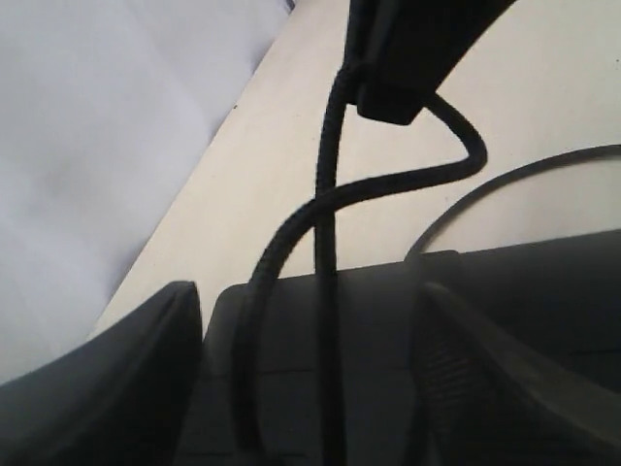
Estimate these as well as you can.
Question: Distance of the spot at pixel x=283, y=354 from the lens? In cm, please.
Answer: 25.2 cm.

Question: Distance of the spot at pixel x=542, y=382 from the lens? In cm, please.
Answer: 7.3 cm.

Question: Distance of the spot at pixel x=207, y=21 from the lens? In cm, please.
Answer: 64.3 cm.

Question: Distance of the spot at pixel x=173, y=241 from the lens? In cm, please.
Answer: 50.7 cm.

